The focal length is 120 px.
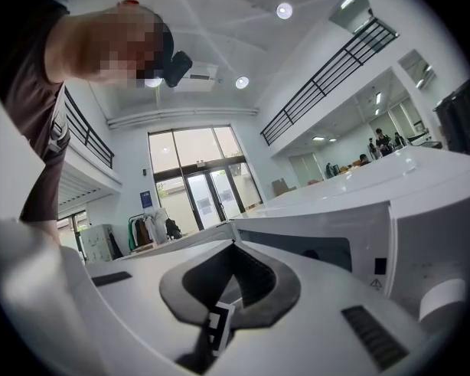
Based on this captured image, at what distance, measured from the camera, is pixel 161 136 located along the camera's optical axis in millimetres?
3757

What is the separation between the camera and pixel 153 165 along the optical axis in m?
3.411

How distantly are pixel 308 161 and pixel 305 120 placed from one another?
4.038 m

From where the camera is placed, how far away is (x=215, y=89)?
3972 mm

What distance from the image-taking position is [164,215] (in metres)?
2.809

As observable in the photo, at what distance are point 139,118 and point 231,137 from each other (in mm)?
3713

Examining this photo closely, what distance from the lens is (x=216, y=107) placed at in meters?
4.188

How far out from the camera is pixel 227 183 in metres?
4.340

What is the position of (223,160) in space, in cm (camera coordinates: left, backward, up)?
(46.8, -446.3, 108.2)

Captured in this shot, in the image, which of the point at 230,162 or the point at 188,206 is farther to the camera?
the point at 230,162

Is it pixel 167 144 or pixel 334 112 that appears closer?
pixel 334 112

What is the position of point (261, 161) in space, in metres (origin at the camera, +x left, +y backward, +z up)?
(-1.143, -4.872, 1.162)

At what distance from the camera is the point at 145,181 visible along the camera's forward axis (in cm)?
300.0

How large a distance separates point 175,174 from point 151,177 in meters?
0.795

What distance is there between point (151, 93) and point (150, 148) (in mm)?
2164

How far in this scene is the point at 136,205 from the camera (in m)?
2.716

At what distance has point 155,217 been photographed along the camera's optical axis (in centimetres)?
268.0

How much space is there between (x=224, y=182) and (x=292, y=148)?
384.1 centimetres

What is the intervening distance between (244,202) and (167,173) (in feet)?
9.542

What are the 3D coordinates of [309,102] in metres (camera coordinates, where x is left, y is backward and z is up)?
(-2.416, -2.853, 2.762)

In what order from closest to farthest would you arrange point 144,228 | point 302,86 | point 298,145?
point 144,228 < point 302,86 < point 298,145

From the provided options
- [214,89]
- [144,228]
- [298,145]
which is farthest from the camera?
[298,145]

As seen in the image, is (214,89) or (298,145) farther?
(298,145)
